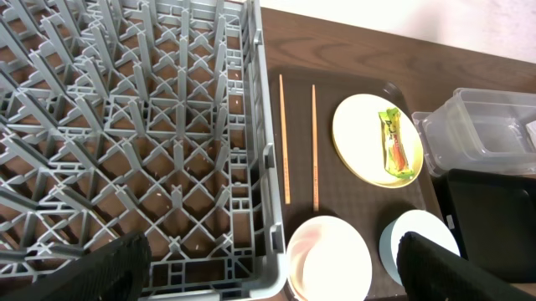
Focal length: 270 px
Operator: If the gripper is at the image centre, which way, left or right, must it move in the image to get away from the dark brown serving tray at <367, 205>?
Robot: left
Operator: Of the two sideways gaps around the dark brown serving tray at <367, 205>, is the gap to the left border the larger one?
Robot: yes
